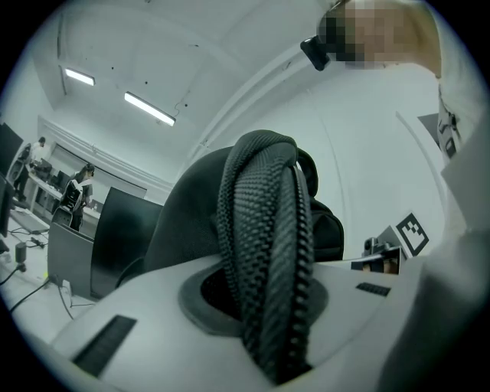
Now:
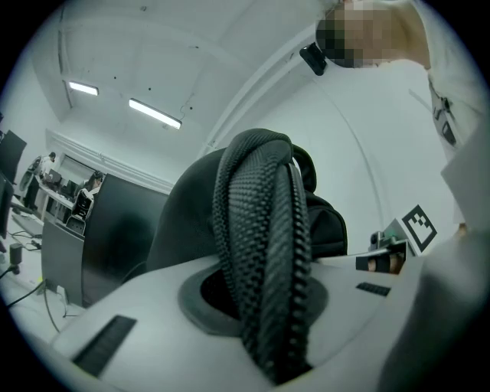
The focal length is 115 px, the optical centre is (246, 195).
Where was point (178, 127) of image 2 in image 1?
[171, 124]
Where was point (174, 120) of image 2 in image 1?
[168, 117]
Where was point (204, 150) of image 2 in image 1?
[195, 149]
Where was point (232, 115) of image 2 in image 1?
[225, 117]
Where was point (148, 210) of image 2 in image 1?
[147, 218]
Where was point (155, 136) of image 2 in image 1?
[148, 131]
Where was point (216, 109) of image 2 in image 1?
[210, 109]
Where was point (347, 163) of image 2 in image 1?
[324, 178]
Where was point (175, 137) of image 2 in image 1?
[168, 134]
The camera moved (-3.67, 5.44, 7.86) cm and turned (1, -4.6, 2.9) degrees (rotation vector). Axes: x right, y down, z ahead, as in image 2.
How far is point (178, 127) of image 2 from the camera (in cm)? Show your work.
Same point in image 1: (171, 124)
Lens distortion: too large to triangulate
Depth ~ 171.5 cm
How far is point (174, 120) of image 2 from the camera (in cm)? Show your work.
Same point in image 1: (168, 117)
Lens distortion: too large to triangulate
Depth ~ 160.1 cm
